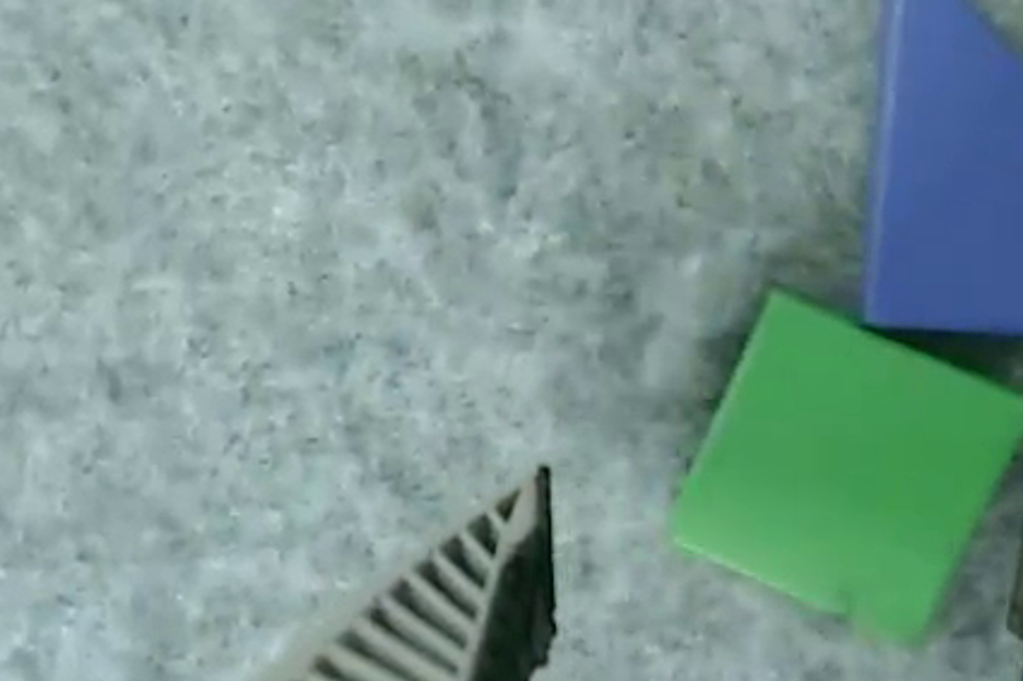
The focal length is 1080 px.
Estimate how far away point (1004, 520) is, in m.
0.146
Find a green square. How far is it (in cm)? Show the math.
Position in the image: (848, 470)
Edge pixels: (717, 410), (974, 527)
Apparent size = √((974 − 717)² + (527 − 410)²) = 282 px
Physical size ≈ 3.5 cm
Distance = focal length × physical size / apparent size = 1080 × 3.5 / 282 = 13.4 cm
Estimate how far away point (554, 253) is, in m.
0.146
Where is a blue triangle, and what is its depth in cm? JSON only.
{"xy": [1007, 229], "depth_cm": 13.2}
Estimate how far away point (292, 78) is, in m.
0.145
